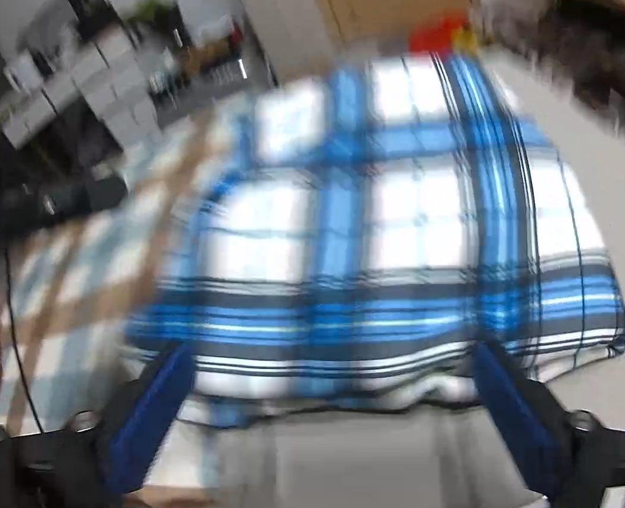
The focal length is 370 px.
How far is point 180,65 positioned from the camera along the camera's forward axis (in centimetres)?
128.9

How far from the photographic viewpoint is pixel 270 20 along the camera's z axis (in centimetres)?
130.2

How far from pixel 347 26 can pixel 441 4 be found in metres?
0.57

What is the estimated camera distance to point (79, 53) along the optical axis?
4.189 ft

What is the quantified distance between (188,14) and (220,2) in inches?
7.08

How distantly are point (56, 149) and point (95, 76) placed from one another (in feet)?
2.06

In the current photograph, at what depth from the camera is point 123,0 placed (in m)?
1.43

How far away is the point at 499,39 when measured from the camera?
115.0 centimetres

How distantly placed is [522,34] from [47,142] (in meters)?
2.48

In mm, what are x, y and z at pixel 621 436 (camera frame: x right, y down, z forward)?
(73, 46, 58)

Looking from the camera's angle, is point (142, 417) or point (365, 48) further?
point (365, 48)

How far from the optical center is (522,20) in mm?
1175

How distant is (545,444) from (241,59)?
145.4 centimetres

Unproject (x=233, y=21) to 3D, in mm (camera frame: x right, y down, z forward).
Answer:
(-383, -1060, 1428)

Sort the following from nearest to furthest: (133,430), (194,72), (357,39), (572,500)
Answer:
(572,500) < (133,430) < (194,72) < (357,39)

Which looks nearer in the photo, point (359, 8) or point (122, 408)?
point (122, 408)

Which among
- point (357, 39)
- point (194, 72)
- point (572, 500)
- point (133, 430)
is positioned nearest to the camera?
point (572, 500)

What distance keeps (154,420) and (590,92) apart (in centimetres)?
129.6

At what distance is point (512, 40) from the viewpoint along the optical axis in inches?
45.17

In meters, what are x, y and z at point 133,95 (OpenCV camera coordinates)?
(-0.868, -0.740, 1.495)

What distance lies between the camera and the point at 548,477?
0.06 m

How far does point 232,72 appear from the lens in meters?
1.26
